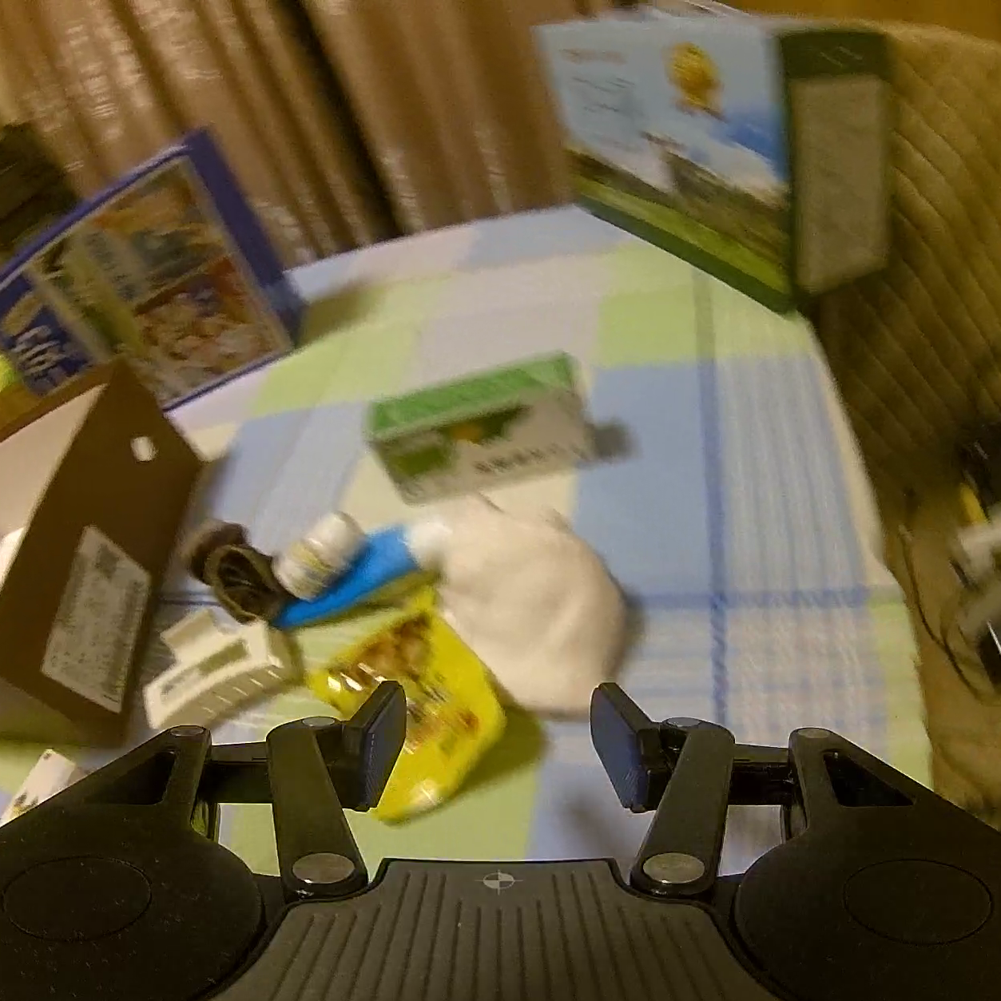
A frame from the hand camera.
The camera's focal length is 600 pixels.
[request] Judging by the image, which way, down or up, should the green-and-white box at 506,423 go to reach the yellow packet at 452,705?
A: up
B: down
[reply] B
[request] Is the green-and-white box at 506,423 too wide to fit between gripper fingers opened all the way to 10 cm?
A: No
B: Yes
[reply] A
